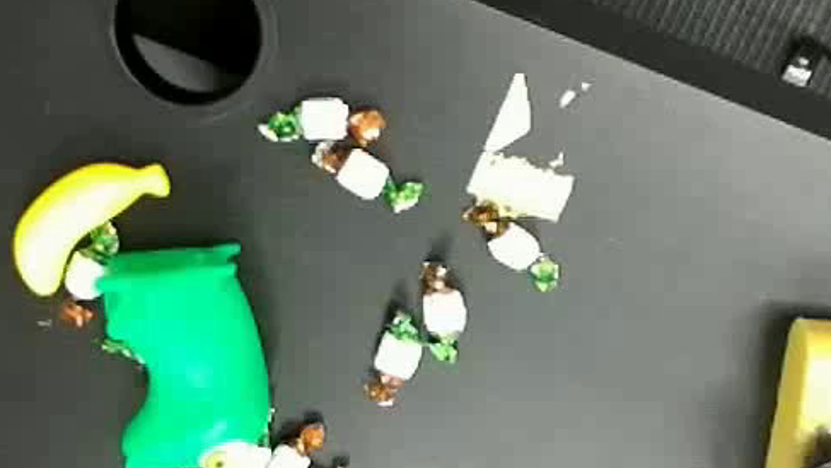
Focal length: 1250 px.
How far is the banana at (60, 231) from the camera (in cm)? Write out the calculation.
Physical size: about 8.4 cm
Opposite edges: (15, 272), (135, 165)
Size in the image = sqrt((135 - 15)^2 + (272 - 165)^2) = 161 px
Depth = focal length * physical size / size in the image = 1250 * 8.4 / 161 = 65.2 cm
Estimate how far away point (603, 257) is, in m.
0.658
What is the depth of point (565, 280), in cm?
66.4
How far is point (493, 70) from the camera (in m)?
0.618
